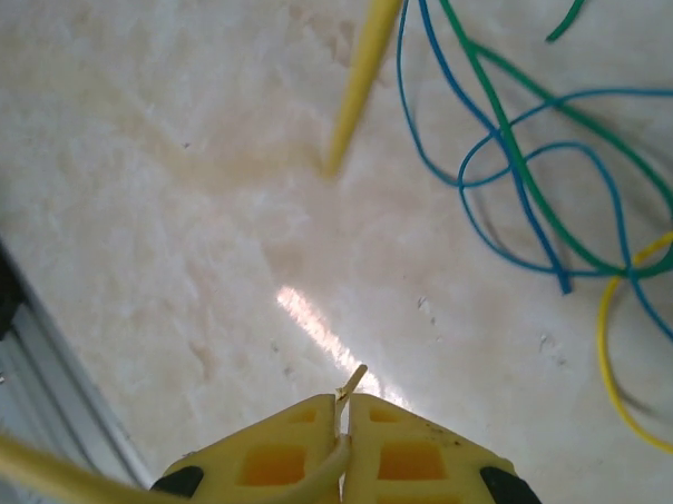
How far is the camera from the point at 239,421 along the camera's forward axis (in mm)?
237

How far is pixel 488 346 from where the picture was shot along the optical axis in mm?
178

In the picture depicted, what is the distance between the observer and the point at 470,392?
18.1 cm

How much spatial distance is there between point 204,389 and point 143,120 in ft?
0.587

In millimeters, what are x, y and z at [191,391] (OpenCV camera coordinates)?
(-85, 81, 256)

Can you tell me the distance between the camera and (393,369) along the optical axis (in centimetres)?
19.7

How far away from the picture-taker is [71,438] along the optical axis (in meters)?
0.310

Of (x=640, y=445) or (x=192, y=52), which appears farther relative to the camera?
(x=192, y=52)

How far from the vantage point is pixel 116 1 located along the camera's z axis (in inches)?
12.30

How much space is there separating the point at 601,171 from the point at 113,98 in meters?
0.305

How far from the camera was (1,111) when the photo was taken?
0.383 meters

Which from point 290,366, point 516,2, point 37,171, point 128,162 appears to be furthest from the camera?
point 37,171

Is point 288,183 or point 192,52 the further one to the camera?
point 192,52

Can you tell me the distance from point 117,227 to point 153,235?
3.7 centimetres

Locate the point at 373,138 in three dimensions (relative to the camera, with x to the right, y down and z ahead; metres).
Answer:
(0.018, -0.054, 0.208)

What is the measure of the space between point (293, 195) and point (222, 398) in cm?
12.0

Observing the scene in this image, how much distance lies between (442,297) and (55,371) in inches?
11.67

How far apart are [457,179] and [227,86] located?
0.489ft

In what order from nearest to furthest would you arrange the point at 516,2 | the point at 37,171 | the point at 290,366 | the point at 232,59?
1. the point at 516,2
2. the point at 290,366
3. the point at 232,59
4. the point at 37,171

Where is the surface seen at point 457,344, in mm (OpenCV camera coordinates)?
(51, 39, 184)

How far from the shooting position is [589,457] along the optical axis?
0.520ft

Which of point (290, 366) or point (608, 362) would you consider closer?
point (608, 362)

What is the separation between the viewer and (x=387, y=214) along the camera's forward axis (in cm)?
20.3
